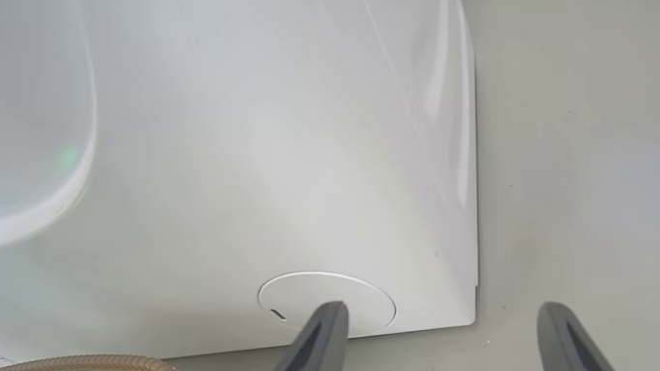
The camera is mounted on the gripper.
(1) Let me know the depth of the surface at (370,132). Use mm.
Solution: 217 millimetres
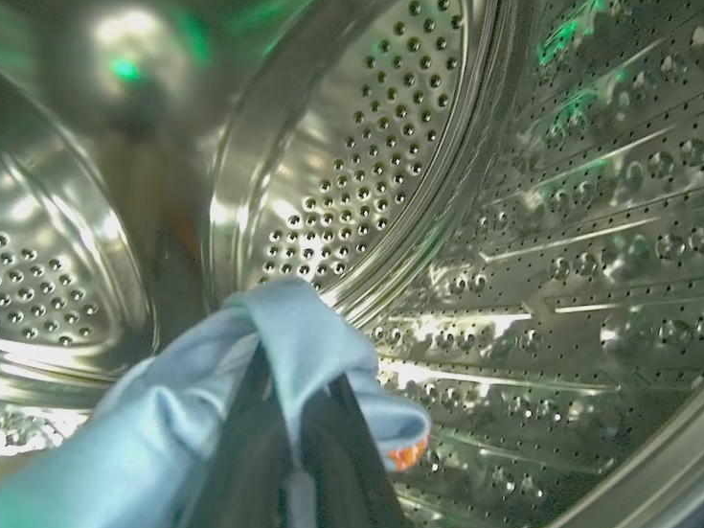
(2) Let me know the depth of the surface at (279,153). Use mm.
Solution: 350 millimetres
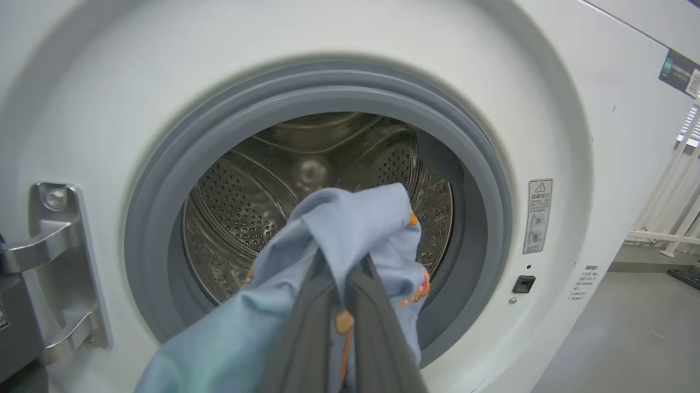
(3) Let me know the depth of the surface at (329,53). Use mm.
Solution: 144 millimetres
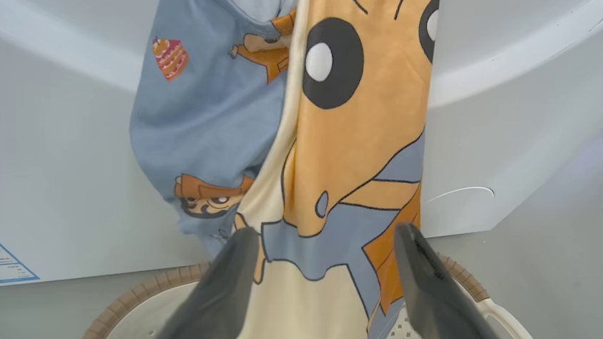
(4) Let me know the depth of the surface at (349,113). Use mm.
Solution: 159 millimetres
